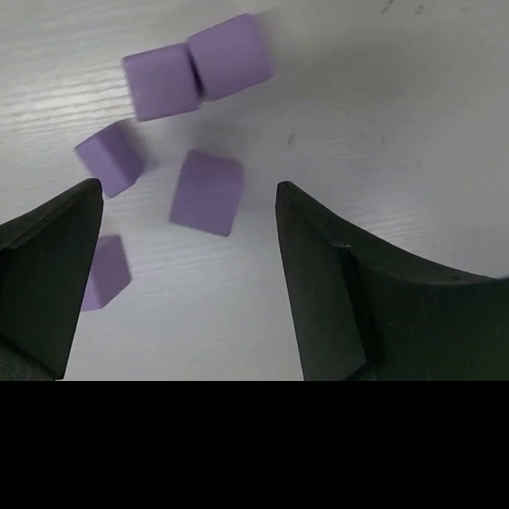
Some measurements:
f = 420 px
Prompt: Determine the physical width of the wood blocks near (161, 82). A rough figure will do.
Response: 1 in.

